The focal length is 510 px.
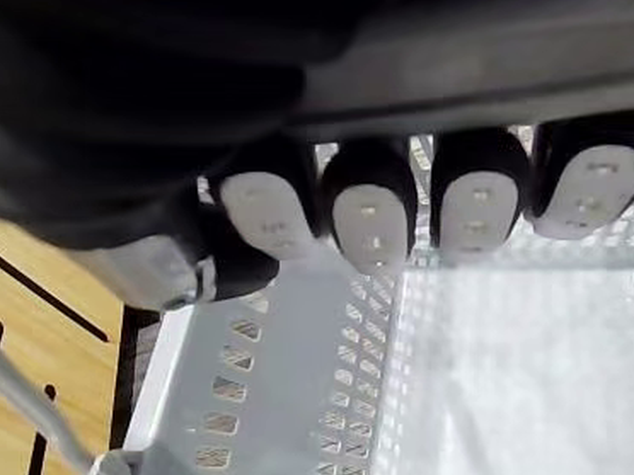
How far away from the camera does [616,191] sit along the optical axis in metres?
0.074

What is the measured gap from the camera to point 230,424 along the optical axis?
22.3cm

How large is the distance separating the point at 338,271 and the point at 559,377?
155 millimetres

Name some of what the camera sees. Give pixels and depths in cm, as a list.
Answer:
- basket handle (609, 12): 5.3 cm

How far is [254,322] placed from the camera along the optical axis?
24.0 centimetres

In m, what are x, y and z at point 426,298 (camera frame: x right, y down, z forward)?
(0.080, 0.044, 0.364)

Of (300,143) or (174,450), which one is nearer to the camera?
(300,143)

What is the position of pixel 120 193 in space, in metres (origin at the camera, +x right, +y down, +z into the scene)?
(-0.023, -0.005, 0.065)

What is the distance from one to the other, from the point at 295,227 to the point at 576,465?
28.6 cm

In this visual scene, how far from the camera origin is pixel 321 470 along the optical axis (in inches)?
11.19

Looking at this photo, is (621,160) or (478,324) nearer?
(621,160)

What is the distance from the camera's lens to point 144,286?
0.090 meters

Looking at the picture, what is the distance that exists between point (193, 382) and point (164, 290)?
12.7cm

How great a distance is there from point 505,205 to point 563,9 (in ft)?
0.095

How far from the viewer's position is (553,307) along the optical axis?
1.059ft

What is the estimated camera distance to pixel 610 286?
12.22 inches

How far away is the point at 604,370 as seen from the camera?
0.294 m

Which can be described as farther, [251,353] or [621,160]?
[251,353]
